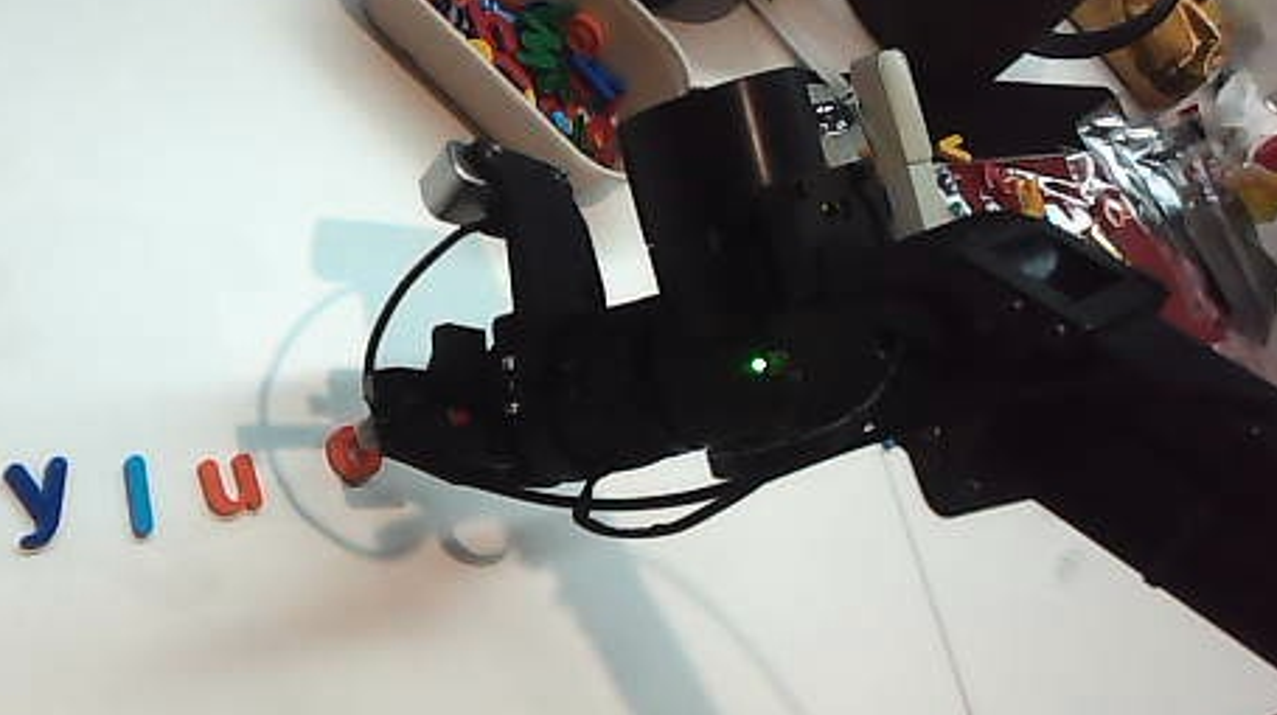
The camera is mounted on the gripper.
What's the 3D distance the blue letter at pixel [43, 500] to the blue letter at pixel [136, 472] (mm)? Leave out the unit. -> 37
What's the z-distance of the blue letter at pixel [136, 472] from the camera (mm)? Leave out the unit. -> 497
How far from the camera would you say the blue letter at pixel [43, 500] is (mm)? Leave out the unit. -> 475
